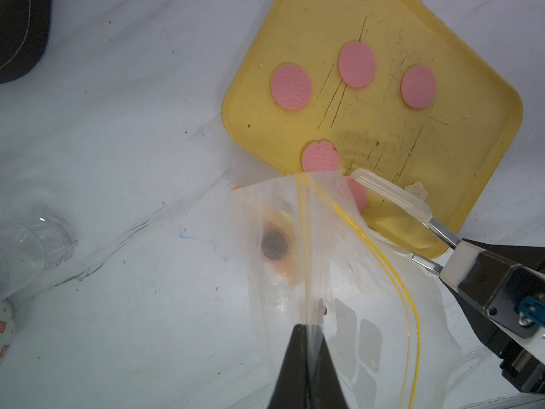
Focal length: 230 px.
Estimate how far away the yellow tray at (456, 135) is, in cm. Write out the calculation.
Actual size ≈ 31.2 cm
Opposite edges: (256, 37), (497, 163)
Size in pixels = √((497 − 256)² + (163 − 37)²) = 272 px
Distance = focal length × actual size ÷ size in pixels = 230 × 31.2 ÷ 272 = 26.4 cm
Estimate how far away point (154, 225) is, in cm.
24.0
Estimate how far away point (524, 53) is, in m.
0.276
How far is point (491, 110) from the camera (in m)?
0.278
